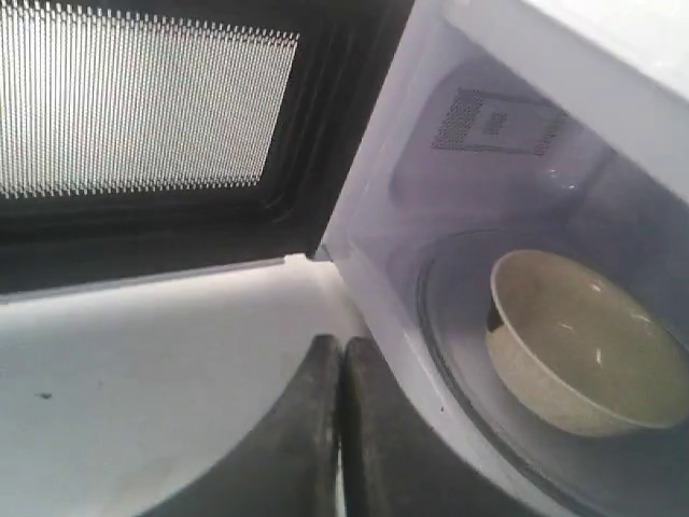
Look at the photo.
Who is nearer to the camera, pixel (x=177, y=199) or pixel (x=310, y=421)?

pixel (x=310, y=421)

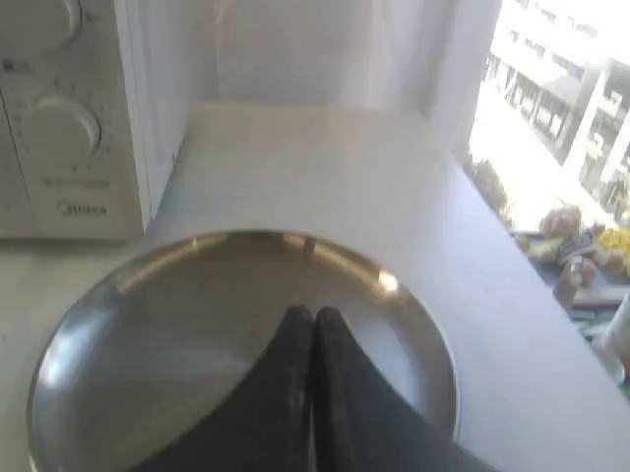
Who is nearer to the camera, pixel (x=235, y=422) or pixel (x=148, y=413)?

pixel (x=235, y=422)

